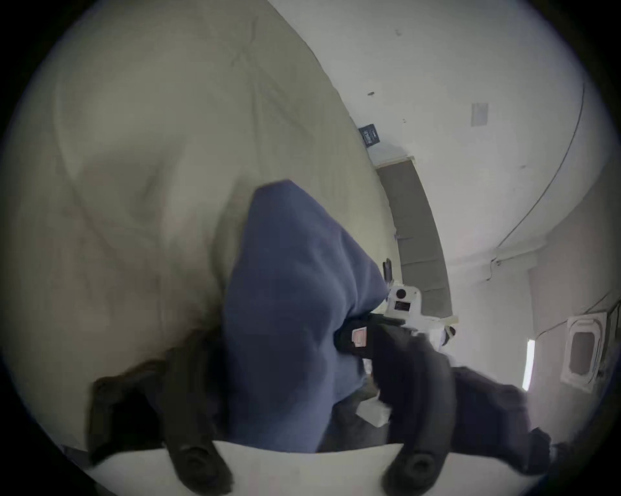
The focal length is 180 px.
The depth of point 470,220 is 2.030m.
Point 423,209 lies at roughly 1.004m from the camera.
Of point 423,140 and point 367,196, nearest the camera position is point 367,196.
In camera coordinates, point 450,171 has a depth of 1.291m.
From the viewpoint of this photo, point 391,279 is 0.744m away.
